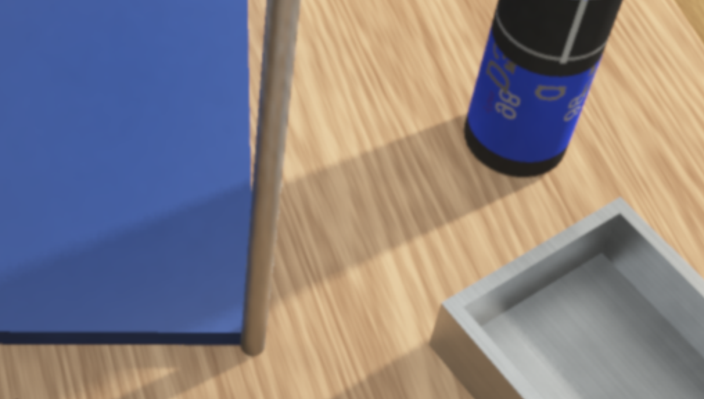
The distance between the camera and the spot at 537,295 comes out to 60.6 cm.
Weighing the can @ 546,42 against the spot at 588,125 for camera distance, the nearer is the can @ 546,42.
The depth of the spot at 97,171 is 61.1 cm.
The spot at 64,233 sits 58.8 cm from the camera.
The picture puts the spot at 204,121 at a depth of 63.6 cm.
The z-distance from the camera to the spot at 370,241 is 61.7 cm.
